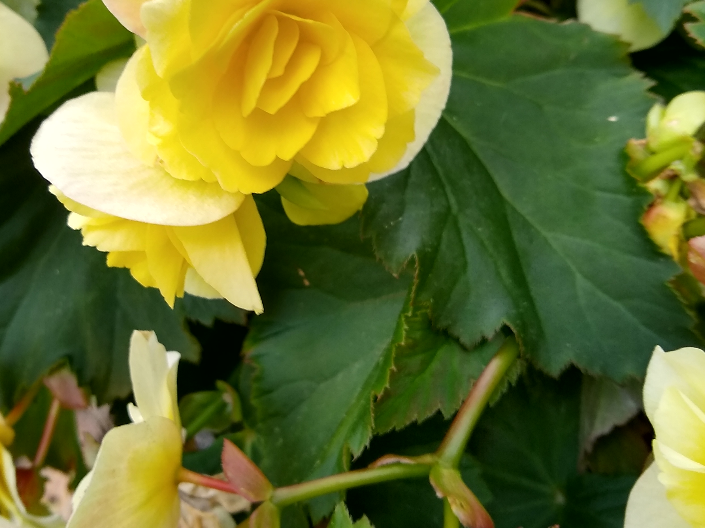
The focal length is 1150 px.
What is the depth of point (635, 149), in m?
0.389
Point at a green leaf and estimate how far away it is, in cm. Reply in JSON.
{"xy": [534, 203], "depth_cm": 39.9}
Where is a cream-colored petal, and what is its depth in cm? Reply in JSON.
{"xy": [117, 170], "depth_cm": 30.2}
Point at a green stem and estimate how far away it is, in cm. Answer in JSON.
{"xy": [351, 480], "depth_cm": 34.4}
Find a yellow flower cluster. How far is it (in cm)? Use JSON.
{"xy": [251, 61], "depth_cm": 29.1}
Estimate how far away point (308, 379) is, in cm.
40.7
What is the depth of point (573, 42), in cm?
41.9
